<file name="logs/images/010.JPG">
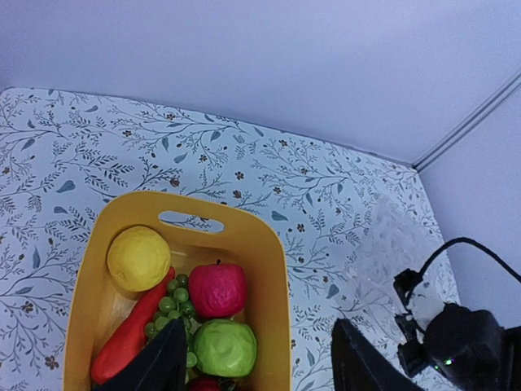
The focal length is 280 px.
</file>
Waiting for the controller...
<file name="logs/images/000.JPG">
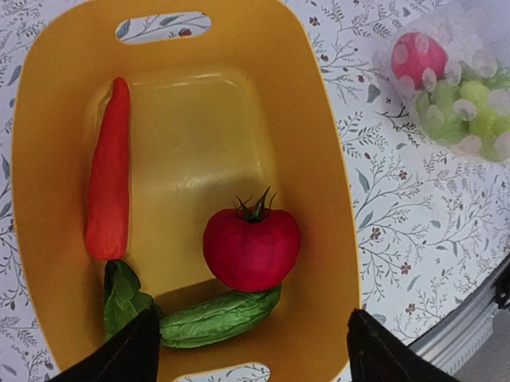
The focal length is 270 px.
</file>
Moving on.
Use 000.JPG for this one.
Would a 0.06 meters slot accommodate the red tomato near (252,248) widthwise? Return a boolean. False
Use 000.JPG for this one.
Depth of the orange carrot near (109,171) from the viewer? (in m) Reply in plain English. About 0.211 meters.
